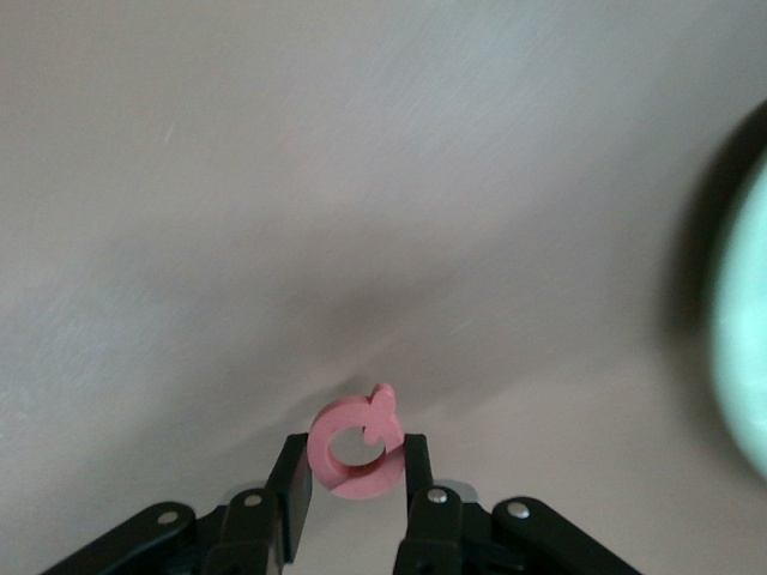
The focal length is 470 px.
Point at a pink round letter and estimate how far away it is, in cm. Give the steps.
Location: (360, 484)
Opposite edges: (345, 399), (369, 498)
Span in pixels = √((369 − 345)² + (498 − 399)²) = 102 px
Actual span ≈ 3.4 cm
Distance from the camera = focal length × actual span / span in pixels = 470 × 3.4 / 102 = 15.7 cm
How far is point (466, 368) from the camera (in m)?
0.186
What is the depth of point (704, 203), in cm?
17.8
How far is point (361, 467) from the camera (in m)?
0.157
